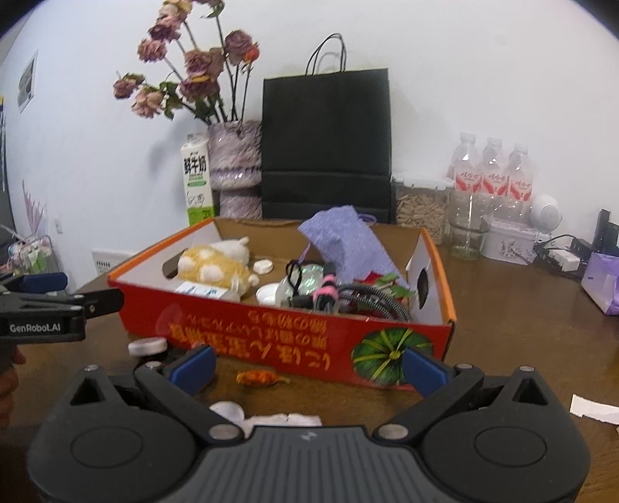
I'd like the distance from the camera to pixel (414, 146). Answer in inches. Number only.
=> 21.1
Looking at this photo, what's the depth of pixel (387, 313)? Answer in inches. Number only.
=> 10.3
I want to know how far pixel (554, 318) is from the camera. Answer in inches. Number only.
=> 10.9
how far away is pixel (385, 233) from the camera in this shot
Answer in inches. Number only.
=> 15.1
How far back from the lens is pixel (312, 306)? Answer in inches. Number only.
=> 9.9
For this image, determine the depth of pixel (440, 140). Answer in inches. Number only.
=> 20.1
